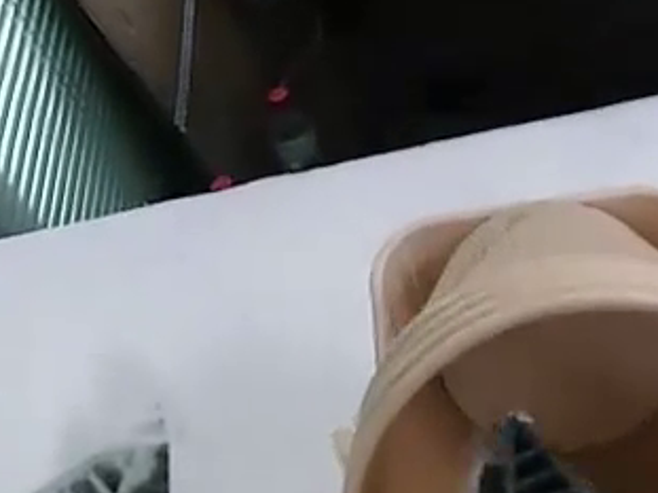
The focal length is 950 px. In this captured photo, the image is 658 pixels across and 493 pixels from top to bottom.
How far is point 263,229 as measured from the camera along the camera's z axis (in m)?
0.458

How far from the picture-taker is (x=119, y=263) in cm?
47.6

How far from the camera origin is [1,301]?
1.598ft

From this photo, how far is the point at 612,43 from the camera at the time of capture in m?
0.665

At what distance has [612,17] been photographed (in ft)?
2.131

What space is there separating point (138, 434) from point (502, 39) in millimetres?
394

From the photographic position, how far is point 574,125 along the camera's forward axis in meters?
0.434

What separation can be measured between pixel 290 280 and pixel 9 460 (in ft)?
0.509

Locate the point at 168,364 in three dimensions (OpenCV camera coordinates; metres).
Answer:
(-0.073, 0.054, 0.431)

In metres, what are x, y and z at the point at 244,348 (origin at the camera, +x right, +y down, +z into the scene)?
(-0.038, 0.045, 0.423)

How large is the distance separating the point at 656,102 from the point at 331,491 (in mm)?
216

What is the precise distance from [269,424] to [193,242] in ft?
0.368

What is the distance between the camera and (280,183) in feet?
1.545

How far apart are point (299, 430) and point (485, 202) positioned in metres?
0.128

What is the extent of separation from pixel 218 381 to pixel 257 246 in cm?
7.2

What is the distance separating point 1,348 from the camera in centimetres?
46.9

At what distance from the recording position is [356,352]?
404 millimetres

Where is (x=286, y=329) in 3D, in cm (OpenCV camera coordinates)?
(-1.9, 3.7, 42.2)
